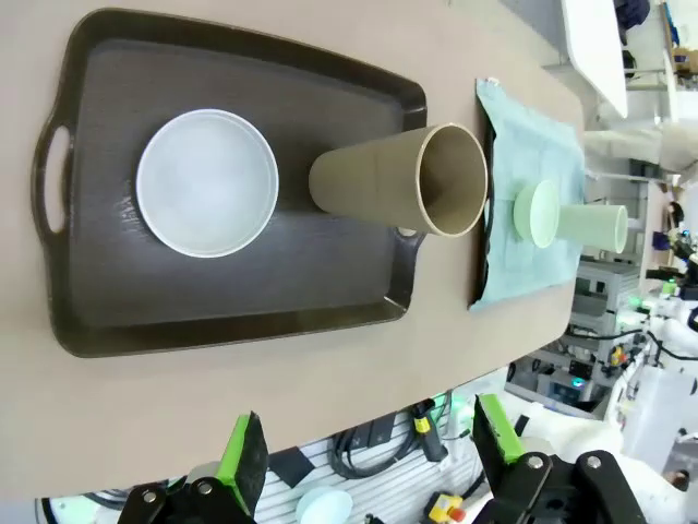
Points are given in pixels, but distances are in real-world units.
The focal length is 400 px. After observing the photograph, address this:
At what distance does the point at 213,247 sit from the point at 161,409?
17.3cm

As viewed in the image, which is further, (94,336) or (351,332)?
(351,332)

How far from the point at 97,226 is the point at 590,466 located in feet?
1.129

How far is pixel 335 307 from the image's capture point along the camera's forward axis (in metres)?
0.479

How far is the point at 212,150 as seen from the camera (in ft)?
1.063

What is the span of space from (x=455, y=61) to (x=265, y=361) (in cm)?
53.9

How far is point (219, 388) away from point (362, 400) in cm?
24.0

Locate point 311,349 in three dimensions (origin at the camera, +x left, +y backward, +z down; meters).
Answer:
(0.038, -0.471, 0.096)

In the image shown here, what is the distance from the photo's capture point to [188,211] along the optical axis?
1.039 feet

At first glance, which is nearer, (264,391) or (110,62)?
(110,62)

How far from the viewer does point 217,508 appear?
8.5 centimetres

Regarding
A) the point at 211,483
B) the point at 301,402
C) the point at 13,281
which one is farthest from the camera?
the point at 301,402

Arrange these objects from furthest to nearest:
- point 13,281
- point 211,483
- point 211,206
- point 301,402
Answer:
point 301,402
point 211,206
point 13,281
point 211,483

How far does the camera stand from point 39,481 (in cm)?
25.8

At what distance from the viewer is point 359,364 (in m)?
0.538

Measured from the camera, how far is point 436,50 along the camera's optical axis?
0.541 m

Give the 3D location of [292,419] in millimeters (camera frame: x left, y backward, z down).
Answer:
(63, -471, 187)

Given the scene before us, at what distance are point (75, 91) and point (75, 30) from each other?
55 millimetres

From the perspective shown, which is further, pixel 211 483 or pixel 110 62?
pixel 110 62

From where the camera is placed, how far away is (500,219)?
0.601 meters

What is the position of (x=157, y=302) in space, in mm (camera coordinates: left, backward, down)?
(167, -329, 29)

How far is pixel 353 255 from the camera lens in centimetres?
48.7

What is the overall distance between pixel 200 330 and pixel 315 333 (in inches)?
5.35
